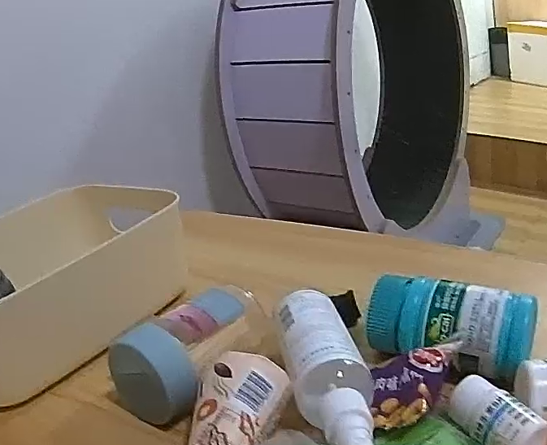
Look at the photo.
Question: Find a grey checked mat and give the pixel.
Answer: Grey checked mat not found.

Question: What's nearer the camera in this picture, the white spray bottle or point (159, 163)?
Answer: The white spray bottle.

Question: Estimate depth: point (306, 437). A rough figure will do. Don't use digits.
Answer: Twenty-five centimetres.

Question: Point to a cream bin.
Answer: (70, 293)

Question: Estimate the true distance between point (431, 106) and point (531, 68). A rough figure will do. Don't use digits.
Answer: One hundred fifty-one centimetres.

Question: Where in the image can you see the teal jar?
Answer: (453, 312)

